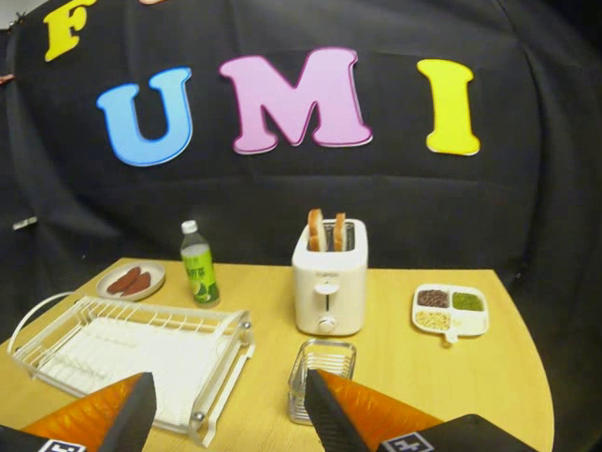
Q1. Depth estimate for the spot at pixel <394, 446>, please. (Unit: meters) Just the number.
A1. 0.066

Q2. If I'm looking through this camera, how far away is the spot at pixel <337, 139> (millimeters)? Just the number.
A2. 732

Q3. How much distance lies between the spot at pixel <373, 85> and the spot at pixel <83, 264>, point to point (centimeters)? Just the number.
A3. 117.6

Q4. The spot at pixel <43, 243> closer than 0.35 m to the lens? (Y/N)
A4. N.

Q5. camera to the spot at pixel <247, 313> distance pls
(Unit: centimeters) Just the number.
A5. 47.5

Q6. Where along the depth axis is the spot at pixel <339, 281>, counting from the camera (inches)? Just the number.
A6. 18.4

